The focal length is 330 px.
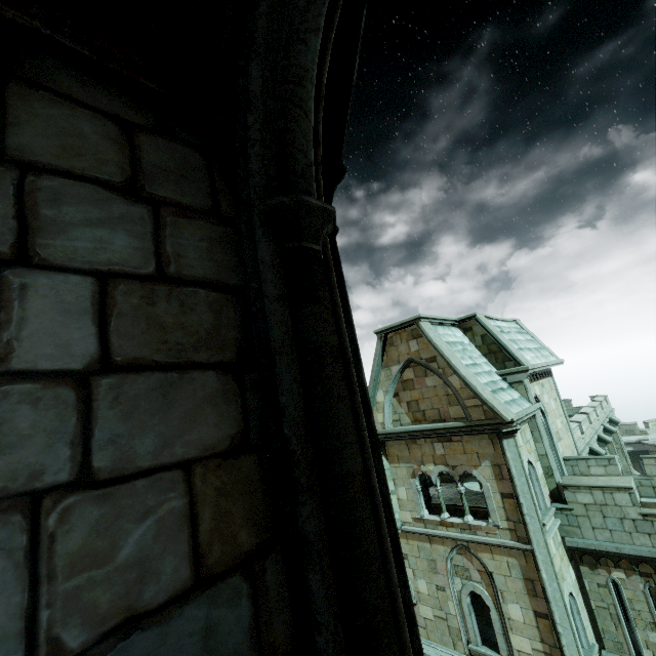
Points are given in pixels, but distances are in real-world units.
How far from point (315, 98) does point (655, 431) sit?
187 ft

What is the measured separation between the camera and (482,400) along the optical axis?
11.6m

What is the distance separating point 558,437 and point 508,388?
4946 millimetres

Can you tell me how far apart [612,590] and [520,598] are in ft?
10.8

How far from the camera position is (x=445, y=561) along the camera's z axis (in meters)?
13.1

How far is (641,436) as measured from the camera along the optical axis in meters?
39.8

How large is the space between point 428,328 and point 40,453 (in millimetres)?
13483

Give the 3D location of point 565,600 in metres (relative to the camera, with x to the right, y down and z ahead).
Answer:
(7.95, 9.11, 10.98)

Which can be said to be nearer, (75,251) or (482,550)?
(75,251)

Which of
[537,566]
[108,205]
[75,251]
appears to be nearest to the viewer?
[75,251]

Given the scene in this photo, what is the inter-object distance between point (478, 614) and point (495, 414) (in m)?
10.9

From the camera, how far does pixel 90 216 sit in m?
1.02

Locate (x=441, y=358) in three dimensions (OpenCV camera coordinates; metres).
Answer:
(4.40, 1.17, 12.73)

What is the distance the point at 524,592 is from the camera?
36.5ft

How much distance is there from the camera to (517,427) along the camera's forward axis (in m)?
11.2

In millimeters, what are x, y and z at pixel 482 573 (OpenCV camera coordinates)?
(5725, 9110, 12172)

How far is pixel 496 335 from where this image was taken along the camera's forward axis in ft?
47.5

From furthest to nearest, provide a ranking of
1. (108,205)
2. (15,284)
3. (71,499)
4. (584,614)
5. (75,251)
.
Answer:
(584,614) > (108,205) > (75,251) > (15,284) > (71,499)

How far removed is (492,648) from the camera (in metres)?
12.0

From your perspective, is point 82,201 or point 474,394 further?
point 474,394

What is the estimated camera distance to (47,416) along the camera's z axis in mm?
818

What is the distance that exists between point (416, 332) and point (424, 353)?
934 mm
